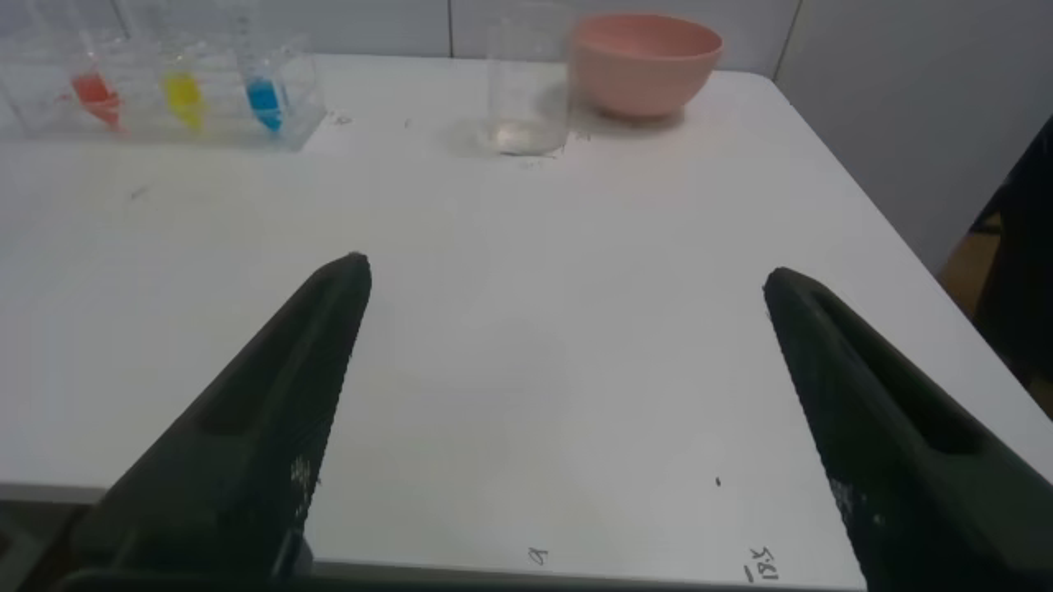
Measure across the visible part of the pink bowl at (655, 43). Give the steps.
True size ≈ 12.7 cm
Edges: (571, 62), (711, 69)
Size in the image = √((711 − 571)² + (69 − 62)²) = 140 px
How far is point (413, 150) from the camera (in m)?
0.475
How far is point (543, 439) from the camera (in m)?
0.259
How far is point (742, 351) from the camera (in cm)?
30.8
